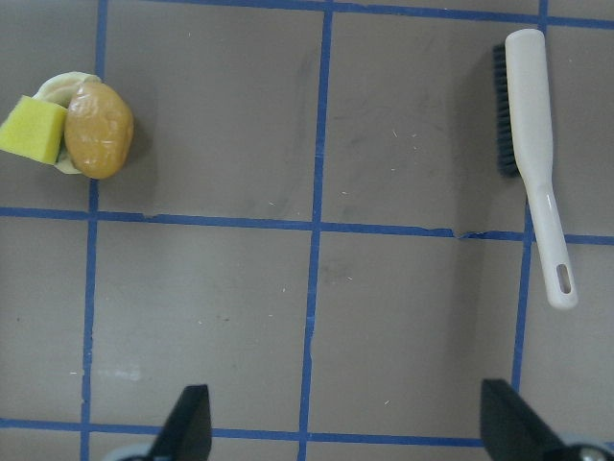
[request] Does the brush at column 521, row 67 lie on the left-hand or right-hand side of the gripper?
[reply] right
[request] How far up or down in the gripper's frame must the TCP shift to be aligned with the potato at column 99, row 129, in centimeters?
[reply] up 12.7 centimeters
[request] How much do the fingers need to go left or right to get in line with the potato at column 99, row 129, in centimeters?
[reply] left 21.4 centimeters
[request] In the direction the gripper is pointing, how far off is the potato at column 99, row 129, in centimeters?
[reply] 27.5 centimeters
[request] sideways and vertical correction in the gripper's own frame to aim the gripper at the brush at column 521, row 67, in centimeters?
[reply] right 19.4 centimeters, up 18.9 centimeters
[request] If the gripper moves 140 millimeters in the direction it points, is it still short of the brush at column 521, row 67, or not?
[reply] yes
